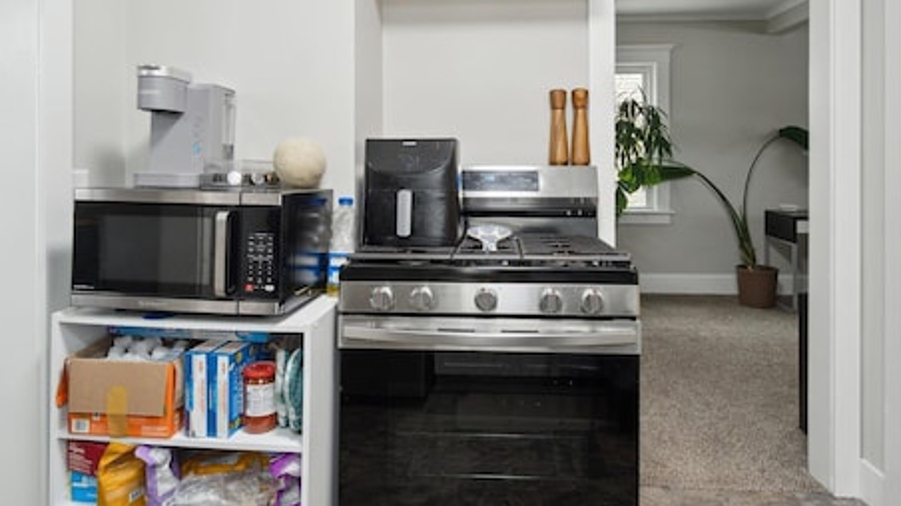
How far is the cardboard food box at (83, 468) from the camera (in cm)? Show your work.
Opposite edges: (86, 441), (81, 503)
True span ~ 16.0 cm
Span in the image = sqrt((86 - 81)**2 + (503 - 441)**2) = 62 px
Focal length ~ 590 px
Depth = focal length * true span / span in the image = 590 * 16.0 / 62 = 152.3 cm
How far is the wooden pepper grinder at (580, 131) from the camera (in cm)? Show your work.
Opposite edges: (581, 88), (581, 166)
True span ~ 29.1 cm
Span in the image = 166 - 88 = 78 px
Depth = focal length * true span / span in the image = 590 * 29.1 / 78 = 220.1 cm
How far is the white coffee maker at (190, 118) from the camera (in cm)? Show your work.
Opposite edges: (180, 69), (180, 186)
True span ~ 32.1 cm
Span in the image = 186 - 69 = 117 px
Depth = focal length * true span / span in the image = 590 * 32.1 / 117 = 161.9 cm
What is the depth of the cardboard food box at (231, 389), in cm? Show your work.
Opposite edges: (231, 341), (230, 435)
True span ~ 23.0 cm
Span in the image = sqrt((231 - 230)**2 + (435 - 341)**2) = 94 px
Depth = focal length * true span / span in the image = 590 * 23.0 / 94 = 144.4 cm
